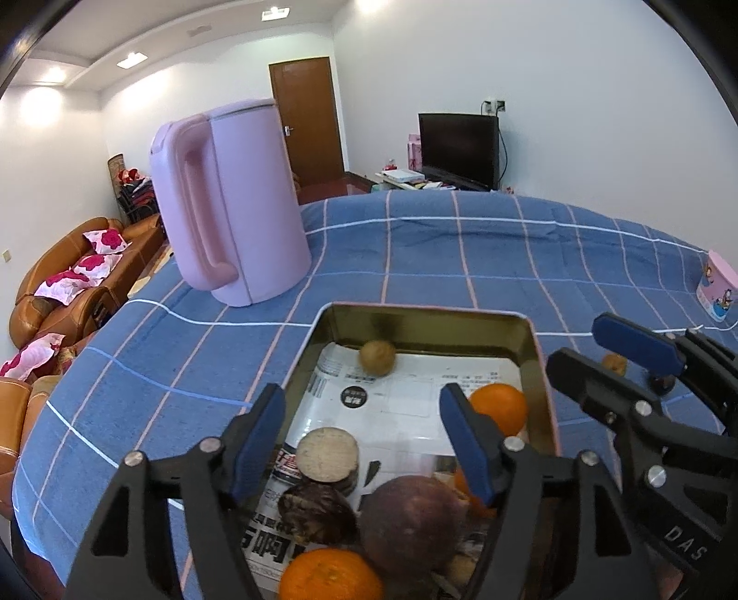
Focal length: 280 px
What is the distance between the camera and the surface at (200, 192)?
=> 0.210 m
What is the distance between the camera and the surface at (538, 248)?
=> 0.298 m
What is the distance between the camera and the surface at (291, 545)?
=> 0.111 m
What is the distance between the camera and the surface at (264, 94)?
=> 2.837 m
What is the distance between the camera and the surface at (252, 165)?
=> 0.223 m
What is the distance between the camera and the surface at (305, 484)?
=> 0.117 m
